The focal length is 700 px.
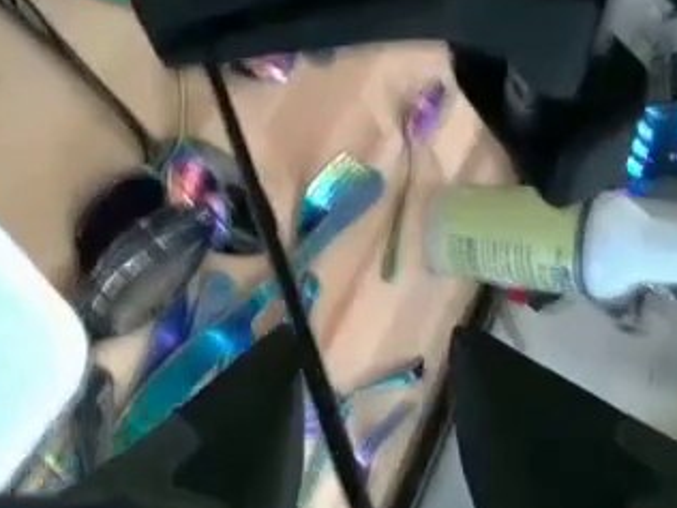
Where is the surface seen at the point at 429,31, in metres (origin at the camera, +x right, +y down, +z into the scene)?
(0.017, -0.041, 0.126)

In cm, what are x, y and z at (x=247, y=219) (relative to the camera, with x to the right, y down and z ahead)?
(-4.3, -1.6, 32.6)

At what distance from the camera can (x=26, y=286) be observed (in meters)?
0.208

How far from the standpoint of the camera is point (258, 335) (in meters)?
0.351

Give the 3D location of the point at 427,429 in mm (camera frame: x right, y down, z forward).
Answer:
(64, 128, 515)

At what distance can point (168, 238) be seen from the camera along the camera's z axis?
0.287 meters

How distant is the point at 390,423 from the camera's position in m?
0.474

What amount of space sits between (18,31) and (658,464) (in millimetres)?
238

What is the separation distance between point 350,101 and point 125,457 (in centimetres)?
34.9

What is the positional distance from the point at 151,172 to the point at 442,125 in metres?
0.260

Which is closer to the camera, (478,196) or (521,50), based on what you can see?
(521,50)

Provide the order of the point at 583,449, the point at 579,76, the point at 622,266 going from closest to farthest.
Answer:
the point at 583,449, the point at 579,76, the point at 622,266

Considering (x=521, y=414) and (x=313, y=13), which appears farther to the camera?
(x=313, y=13)

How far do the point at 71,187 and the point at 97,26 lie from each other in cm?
6.2

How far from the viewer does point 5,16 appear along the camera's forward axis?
0.751 feet

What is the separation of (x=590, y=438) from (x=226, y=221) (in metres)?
0.255

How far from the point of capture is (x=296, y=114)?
360 mm

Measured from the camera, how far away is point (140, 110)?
0.279 m

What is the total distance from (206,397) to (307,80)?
1.000ft

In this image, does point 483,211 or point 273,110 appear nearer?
point 273,110

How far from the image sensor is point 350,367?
430 mm

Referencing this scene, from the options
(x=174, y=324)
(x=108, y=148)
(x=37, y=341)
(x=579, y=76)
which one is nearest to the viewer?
(x=579, y=76)

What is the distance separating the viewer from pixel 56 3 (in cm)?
24.3
